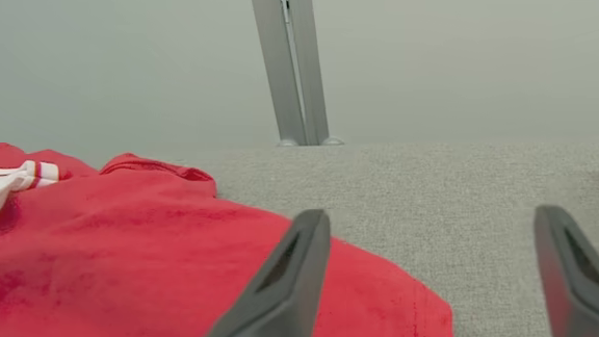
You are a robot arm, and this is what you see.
Tell me which of the spot at (81, 296) and the spot at (488, 88) sits nearer to the lens. Answer: The spot at (81, 296).
camera to the spot at (47, 253) distance pls
Give it in mm. Roughly is fine. Answer: 290 millimeters.
What distance is the spot at (508, 122) from the camera at, in mm? Roughly is fine. Answer: 714 millimeters.
Distance, the spot at (379, 102) to the spot at (488, 88), in mm? Roughly is fine. Answer: 159 millimeters.
